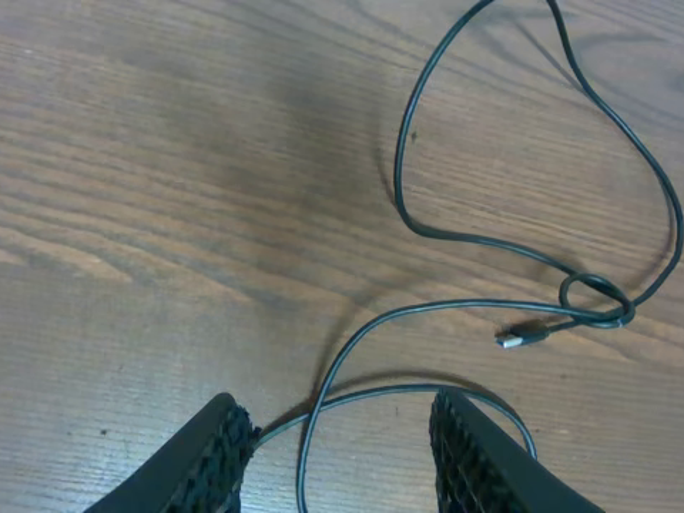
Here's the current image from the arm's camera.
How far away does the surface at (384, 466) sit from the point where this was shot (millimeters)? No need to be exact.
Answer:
The distance from the camera to the surface at (384, 466) comes out to 279 millimetres.
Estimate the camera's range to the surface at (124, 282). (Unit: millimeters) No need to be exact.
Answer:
The surface at (124, 282) appears at a camera distance of 271 millimetres.
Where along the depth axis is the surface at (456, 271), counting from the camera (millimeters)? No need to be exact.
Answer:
The camera sees the surface at (456, 271) at a depth of 318 millimetres.
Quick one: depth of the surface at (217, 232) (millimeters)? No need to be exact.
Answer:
The range from the camera to the surface at (217, 232) is 289 millimetres.
